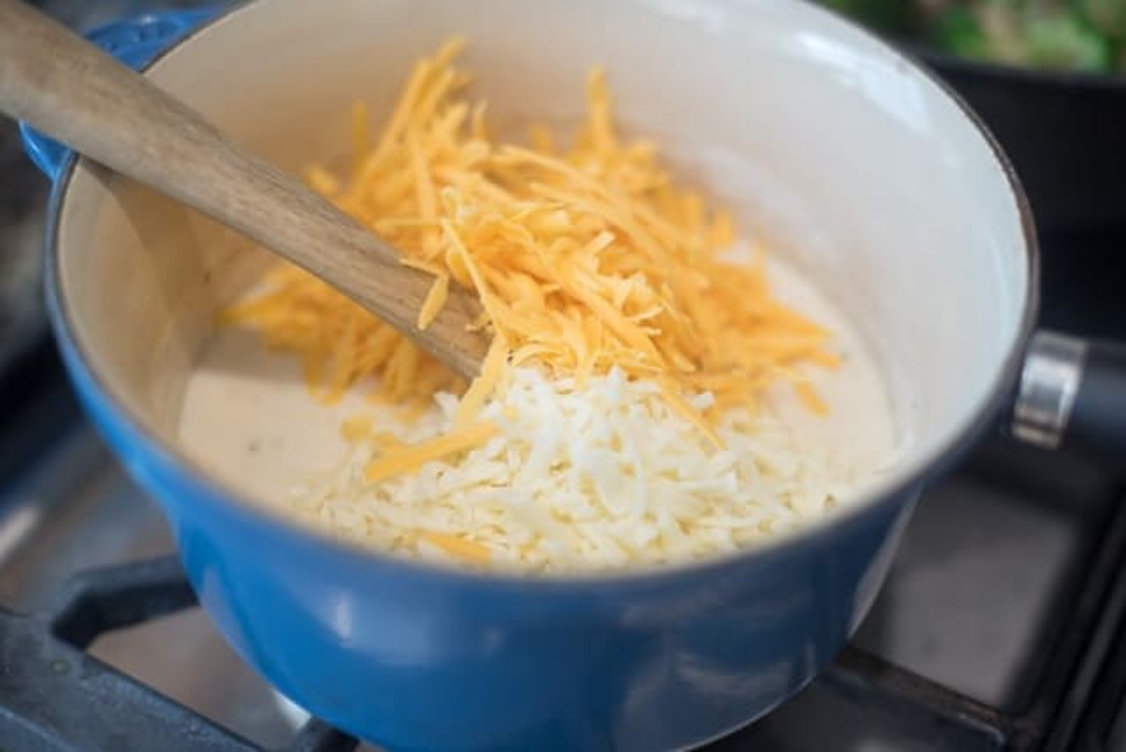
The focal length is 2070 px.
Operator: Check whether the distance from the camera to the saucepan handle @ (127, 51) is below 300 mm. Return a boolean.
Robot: false
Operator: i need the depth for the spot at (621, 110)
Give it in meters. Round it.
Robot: I'd say 0.55 m.
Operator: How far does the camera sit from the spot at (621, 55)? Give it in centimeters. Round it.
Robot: Close to 54 cm.
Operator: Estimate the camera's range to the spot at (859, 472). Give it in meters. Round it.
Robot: About 0.49 m from the camera.
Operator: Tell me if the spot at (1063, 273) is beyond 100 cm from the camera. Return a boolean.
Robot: false
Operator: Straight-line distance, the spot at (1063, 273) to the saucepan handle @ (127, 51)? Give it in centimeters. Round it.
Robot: approx 28 cm
